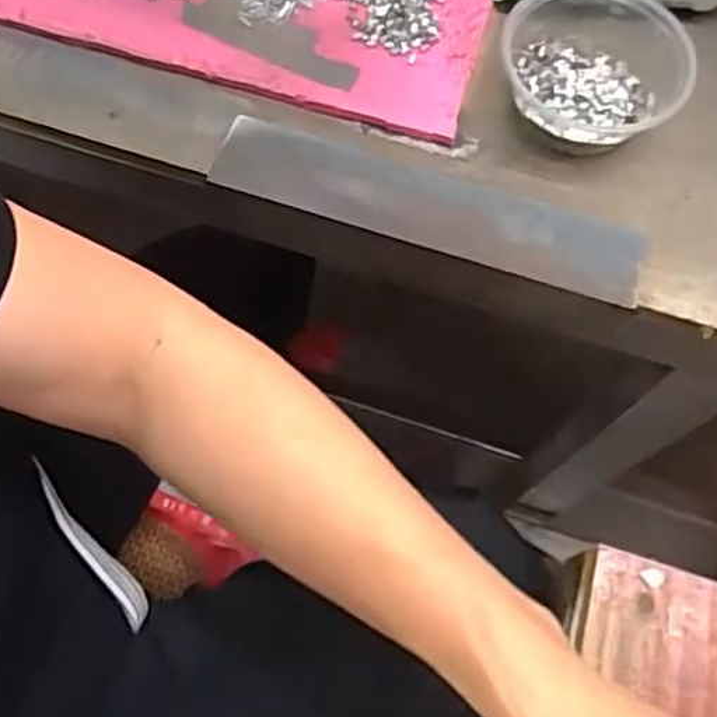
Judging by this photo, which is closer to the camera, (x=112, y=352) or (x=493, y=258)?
(x=112, y=352)

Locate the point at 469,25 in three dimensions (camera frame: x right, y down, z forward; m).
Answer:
(0.071, -0.213, 0.473)

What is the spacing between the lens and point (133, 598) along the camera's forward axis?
0.499 meters

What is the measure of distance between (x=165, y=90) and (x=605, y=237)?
27.6 cm

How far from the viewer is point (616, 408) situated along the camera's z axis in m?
0.588

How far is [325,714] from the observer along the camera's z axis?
1.463 ft

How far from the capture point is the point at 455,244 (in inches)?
16.85

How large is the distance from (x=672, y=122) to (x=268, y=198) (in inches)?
9.87

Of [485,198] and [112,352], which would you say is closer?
[112,352]

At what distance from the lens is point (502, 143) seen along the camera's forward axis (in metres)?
0.455

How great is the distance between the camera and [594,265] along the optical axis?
42.6cm

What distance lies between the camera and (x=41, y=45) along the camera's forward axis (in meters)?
0.472

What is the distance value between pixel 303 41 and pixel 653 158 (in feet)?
0.741

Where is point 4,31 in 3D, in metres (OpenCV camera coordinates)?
(-0.225, -0.209, 0.475)

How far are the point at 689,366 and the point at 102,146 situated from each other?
14.85 inches

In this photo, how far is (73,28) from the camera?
18.42 inches

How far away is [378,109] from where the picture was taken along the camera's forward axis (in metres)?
0.451

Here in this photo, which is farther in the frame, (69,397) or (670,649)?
(670,649)

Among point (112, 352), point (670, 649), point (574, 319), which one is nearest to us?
point (112, 352)

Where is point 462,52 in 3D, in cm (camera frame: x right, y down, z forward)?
(6.6, -19.2, 46.6)

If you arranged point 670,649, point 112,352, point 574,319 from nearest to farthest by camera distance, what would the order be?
point 112,352
point 670,649
point 574,319

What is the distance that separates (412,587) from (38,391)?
16.4 centimetres

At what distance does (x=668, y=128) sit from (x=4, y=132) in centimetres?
40.4
